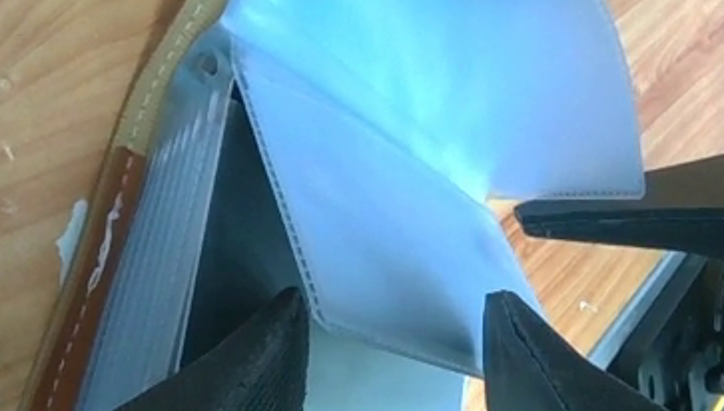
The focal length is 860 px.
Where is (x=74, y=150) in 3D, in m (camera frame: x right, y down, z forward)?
(-0.046, -0.009, 0.140)

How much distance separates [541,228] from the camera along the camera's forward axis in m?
0.185

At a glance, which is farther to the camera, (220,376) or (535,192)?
(535,192)

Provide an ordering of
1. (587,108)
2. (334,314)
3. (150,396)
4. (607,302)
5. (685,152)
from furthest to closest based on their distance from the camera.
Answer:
(685,152)
(607,302)
(587,108)
(334,314)
(150,396)

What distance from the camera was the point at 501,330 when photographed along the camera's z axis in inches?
4.81

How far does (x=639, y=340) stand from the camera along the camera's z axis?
33.2cm

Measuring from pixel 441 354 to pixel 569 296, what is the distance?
0.160m

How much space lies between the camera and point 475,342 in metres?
0.152

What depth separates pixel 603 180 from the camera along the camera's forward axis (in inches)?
7.09

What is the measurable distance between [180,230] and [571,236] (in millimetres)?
86

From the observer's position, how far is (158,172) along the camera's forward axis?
145 millimetres

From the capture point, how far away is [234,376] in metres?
0.103

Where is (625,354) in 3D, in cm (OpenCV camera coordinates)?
(10.1, 5.7, 32.6)

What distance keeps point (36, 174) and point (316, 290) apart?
0.048 m

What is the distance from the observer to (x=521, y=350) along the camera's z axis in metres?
0.111

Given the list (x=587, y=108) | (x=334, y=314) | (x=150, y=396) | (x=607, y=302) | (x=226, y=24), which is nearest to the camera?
(x=150, y=396)

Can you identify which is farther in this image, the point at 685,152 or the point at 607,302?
the point at 685,152

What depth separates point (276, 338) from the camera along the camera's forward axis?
0.120m

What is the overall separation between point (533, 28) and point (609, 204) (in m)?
0.039

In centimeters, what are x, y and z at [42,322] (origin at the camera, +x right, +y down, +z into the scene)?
(-5.0, 1.8, 13.6)

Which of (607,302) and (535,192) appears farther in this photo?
(607,302)

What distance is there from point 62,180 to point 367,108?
0.197 feet

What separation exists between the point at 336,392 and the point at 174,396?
2.64 inches
